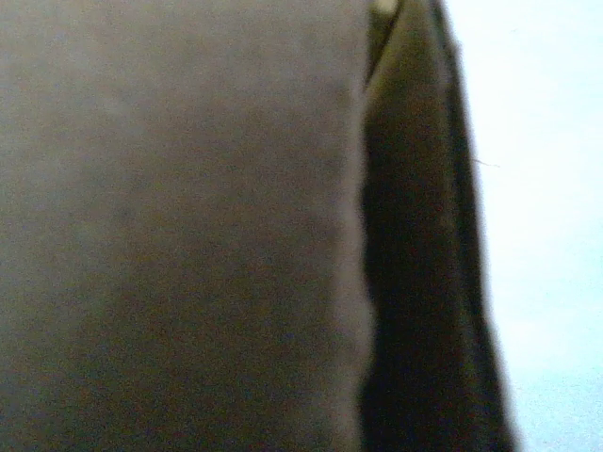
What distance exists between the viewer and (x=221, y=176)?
20.1cm

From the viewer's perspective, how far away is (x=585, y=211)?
0.20m

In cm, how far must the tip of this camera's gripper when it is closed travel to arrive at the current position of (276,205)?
11.3

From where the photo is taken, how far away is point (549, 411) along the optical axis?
0.17m

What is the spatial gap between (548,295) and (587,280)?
23mm

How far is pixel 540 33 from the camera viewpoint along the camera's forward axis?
23.5cm

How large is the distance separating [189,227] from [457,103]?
170 millimetres

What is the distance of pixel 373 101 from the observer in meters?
0.22

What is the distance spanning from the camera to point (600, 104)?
221mm

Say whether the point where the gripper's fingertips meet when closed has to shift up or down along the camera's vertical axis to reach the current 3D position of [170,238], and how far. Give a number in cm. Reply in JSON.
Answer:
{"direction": "up", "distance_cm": 2.7}

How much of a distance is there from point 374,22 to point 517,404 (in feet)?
0.77

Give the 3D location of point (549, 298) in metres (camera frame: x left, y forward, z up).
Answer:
(-0.126, 0.185, -0.037)

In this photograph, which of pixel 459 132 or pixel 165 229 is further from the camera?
pixel 459 132

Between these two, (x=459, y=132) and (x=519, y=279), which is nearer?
(x=519, y=279)

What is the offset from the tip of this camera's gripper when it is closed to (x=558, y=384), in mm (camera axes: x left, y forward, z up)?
(-121, 80, -42)

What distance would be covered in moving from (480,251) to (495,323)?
36 millimetres

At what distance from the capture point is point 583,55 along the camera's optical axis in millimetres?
231

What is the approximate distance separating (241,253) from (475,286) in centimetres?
11.9

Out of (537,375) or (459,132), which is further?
(459,132)

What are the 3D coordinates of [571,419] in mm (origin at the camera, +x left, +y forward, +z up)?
(-125, 169, -89)

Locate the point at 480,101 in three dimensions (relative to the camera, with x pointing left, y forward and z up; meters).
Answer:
(-0.107, 0.219, 0.074)

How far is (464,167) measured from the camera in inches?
8.12

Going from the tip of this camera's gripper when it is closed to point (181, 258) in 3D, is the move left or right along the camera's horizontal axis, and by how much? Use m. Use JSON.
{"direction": "left", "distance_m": 0.060}

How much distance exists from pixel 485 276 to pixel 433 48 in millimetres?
144

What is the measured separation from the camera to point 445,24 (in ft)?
0.77
